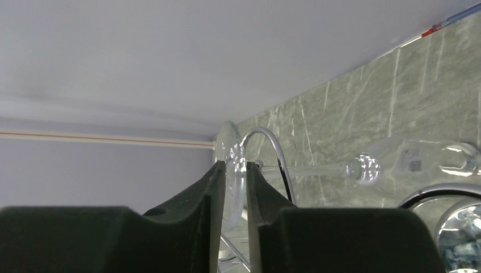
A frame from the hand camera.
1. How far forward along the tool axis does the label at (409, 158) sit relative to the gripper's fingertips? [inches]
5.5 inches
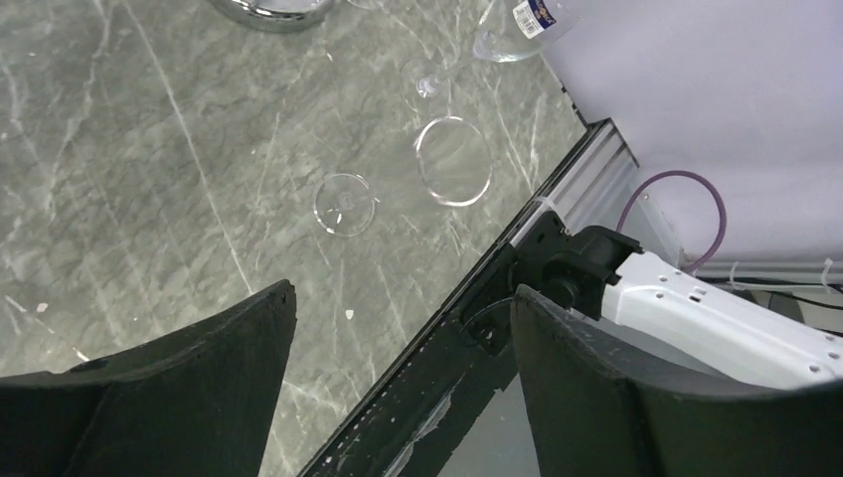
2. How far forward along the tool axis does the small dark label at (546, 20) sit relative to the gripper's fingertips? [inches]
9.5 inches
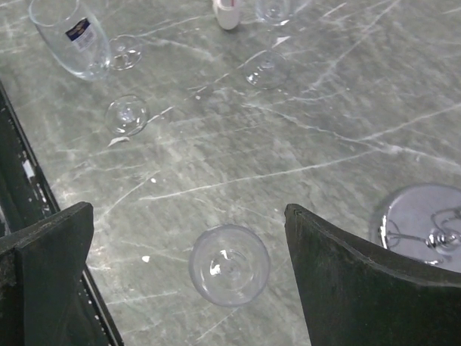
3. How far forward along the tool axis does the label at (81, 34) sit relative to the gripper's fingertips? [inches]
8.4 inches
